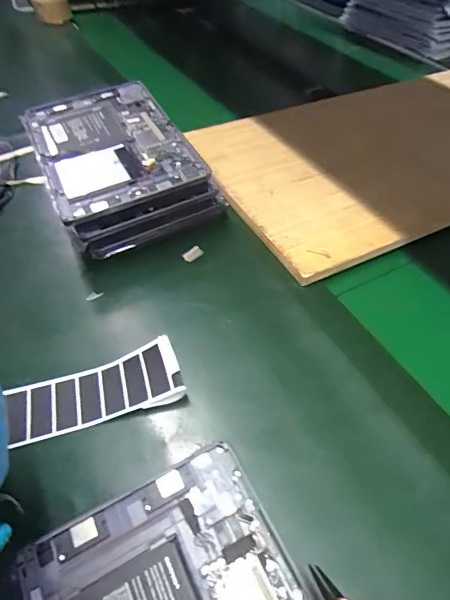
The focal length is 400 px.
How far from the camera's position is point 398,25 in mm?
933

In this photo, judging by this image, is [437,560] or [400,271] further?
[400,271]

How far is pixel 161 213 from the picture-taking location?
1.512 feet

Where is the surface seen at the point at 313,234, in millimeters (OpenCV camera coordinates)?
(105, -78, 480)

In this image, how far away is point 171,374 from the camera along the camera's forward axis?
0.363m

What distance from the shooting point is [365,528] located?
306 millimetres

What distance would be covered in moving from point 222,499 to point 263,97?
84.5 cm

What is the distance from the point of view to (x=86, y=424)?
1.166 ft

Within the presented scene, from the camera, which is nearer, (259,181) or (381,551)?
(381,551)

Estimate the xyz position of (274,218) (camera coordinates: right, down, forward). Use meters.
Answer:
(0.061, -0.101, 0.499)

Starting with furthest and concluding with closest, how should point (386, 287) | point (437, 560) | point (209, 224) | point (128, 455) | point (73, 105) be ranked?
point (73, 105)
point (209, 224)
point (386, 287)
point (128, 455)
point (437, 560)

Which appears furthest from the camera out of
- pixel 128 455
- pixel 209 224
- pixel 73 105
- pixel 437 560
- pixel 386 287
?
pixel 73 105

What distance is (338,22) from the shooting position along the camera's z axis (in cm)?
106.3

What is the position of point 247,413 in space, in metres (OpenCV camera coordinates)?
(0.020, 0.102, 0.363)

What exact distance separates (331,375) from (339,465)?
7.7 cm

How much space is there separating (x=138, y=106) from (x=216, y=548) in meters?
0.524

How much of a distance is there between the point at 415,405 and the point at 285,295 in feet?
0.540

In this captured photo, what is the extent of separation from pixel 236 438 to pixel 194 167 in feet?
0.964

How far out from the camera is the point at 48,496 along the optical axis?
1.040ft

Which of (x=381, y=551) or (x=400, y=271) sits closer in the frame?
(x=381, y=551)

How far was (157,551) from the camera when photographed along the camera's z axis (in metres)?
0.281

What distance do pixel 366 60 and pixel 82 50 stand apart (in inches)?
26.05

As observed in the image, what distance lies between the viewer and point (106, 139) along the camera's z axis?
50.2 cm
